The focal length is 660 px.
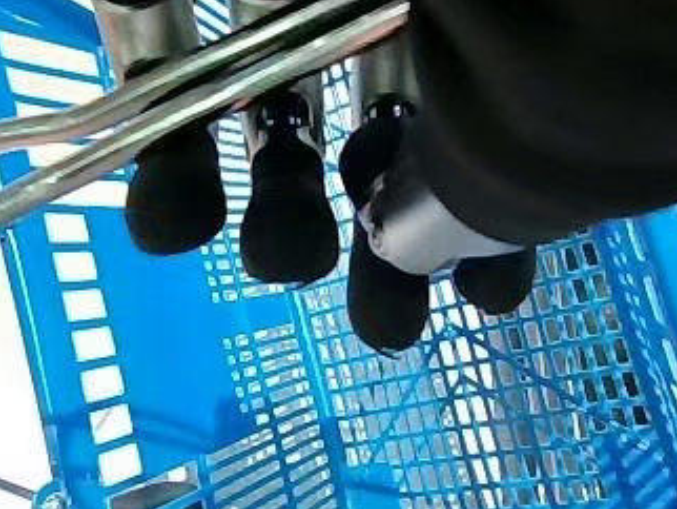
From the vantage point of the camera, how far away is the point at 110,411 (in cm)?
29.4

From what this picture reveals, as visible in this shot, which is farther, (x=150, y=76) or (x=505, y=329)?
(x=505, y=329)

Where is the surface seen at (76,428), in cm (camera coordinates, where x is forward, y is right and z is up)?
(26.1, -10.9, -7.2)

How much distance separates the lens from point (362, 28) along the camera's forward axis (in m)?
0.10

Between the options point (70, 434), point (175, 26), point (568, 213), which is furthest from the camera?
point (70, 434)

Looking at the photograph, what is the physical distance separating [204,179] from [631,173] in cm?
7.7

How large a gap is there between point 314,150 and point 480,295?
1.85 inches

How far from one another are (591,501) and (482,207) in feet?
1.20

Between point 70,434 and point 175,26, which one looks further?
point 70,434

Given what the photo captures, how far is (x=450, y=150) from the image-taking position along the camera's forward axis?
8.1cm

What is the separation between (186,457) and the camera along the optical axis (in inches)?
12.88

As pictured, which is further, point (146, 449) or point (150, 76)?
point (146, 449)

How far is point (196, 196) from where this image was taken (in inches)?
4.83

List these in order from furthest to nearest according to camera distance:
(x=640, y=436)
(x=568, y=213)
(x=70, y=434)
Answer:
(x=640, y=436) → (x=70, y=434) → (x=568, y=213)

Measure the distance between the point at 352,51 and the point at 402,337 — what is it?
5.9 cm

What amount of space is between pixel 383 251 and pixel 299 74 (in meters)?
0.03

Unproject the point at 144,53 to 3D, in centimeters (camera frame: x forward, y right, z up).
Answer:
(12.3, -3.7, 3.8)

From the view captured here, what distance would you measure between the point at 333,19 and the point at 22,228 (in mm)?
215

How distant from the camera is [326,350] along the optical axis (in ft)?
1.50

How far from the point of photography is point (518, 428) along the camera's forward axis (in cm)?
42.1

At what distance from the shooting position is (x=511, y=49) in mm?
63

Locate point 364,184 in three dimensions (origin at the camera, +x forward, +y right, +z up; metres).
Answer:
(0.141, 0.005, 0.015)

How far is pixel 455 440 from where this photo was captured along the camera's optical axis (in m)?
0.43
